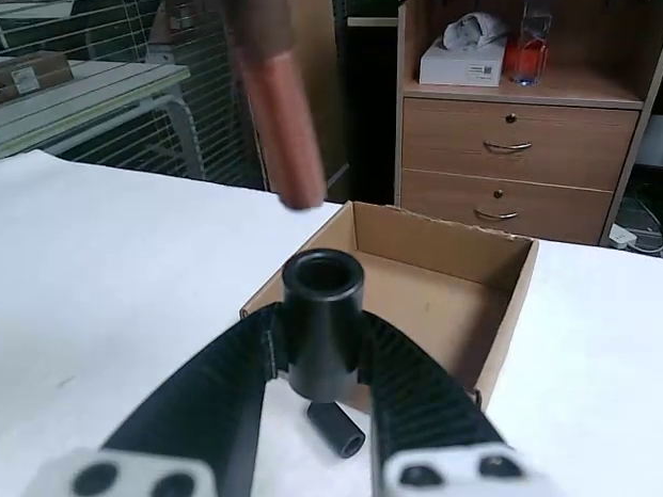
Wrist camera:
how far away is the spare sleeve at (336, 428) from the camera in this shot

approximately 10.7 inches

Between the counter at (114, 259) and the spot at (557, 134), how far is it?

approximately 38.3 inches

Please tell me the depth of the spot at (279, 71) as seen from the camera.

approximately 3.1 inches

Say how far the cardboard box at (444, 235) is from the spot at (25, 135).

approximately 27.8 inches

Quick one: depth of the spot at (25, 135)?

approximately 30.0 inches

